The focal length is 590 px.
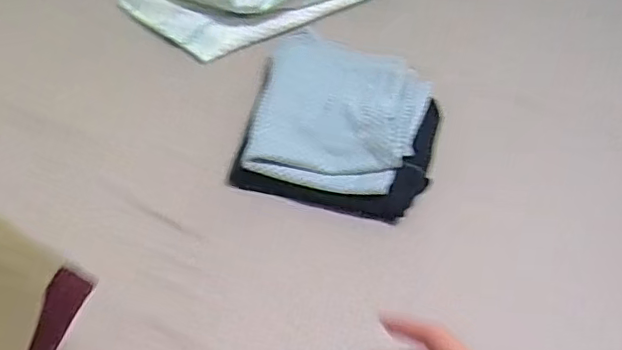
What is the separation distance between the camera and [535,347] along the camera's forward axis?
3.494 feet

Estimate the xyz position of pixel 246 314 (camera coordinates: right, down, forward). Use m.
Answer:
(-0.066, 0.142, 0.601)

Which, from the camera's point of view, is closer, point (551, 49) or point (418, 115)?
point (418, 115)

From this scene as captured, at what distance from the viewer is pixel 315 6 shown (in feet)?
2.930

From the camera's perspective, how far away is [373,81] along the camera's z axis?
729mm

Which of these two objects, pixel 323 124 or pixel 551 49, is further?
pixel 551 49

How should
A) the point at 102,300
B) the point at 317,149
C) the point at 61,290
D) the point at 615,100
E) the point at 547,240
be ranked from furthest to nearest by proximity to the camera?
the point at 547,240
the point at 615,100
the point at 317,149
the point at 102,300
the point at 61,290

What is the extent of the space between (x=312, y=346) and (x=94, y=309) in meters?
0.214

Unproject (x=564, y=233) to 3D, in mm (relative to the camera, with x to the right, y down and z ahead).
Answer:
(436, 101, 1012)

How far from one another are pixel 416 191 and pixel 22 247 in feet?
1.382

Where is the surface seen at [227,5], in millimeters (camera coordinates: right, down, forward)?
(-116, -236, 820)

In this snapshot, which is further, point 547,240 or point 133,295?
point 547,240

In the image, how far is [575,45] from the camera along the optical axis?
3.269ft

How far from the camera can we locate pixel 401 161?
0.663 m

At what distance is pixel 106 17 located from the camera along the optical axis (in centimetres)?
86.9

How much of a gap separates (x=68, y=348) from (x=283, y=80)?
38.6cm

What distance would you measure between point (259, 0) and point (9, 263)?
0.527 meters

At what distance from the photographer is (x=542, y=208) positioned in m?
1.031

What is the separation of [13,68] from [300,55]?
1.498 ft

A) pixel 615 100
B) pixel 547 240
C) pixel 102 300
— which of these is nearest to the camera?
pixel 102 300

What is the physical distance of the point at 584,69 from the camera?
974 mm

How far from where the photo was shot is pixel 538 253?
3.488 feet

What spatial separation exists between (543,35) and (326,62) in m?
0.482
